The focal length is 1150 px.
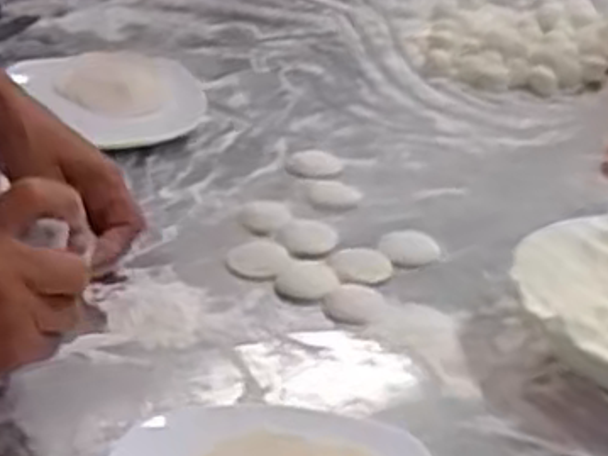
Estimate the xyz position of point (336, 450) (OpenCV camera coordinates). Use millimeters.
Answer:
(17, 118, 611)

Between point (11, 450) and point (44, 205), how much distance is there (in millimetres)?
137

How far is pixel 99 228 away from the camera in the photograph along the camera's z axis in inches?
29.70

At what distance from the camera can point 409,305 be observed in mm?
758

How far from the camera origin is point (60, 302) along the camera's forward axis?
59.9 cm

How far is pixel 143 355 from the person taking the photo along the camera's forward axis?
2.303 feet

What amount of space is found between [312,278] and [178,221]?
0.394ft

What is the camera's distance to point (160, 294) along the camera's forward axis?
0.750 metres

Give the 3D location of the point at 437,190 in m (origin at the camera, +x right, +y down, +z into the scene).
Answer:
(0.105, -0.029, 0.911)

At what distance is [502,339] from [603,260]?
8.1 cm

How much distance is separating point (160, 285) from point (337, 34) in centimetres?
51.4

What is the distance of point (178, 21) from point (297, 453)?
2.386 feet

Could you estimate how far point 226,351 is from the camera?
0.712 m

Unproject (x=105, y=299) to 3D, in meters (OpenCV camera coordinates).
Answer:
(-0.129, 0.046, 0.743)

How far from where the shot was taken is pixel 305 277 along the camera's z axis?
78.7 cm

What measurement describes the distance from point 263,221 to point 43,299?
0.902ft

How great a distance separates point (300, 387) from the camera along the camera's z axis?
684 mm

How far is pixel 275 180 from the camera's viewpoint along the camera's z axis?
3.014 ft

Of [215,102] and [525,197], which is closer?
[525,197]

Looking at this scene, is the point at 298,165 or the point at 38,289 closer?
the point at 38,289

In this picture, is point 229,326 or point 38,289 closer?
point 38,289

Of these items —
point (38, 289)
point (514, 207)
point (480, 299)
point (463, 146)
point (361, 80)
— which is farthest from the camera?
point (361, 80)

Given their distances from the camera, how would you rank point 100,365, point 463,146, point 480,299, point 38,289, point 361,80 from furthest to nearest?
1. point 361,80
2. point 463,146
3. point 480,299
4. point 100,365
5. point 38,289
